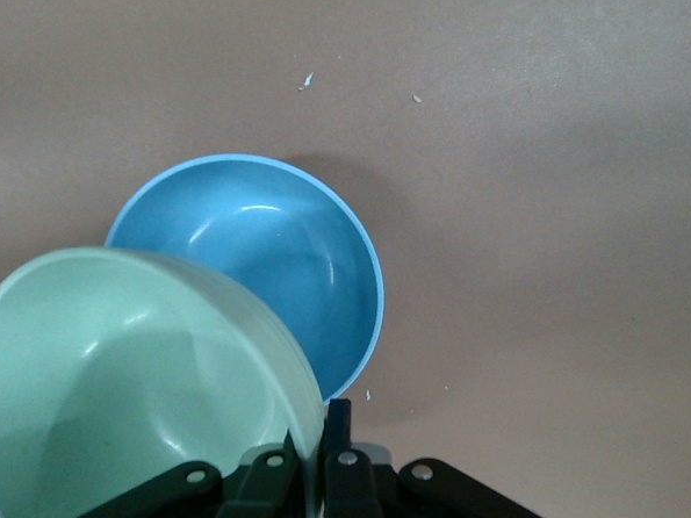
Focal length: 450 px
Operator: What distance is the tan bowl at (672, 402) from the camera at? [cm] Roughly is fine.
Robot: No tan bowl visible.
Operator: Give the pixel coordinates of the green bowl.
Robot: (128, 386)
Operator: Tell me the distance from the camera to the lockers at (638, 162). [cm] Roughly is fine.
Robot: Not in view.
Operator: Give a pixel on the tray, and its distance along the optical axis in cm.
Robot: No tray in this image.
Operator: Point to a blue bowl, then give the depth in cm.
Robot: (267, 259), 24 centimeters
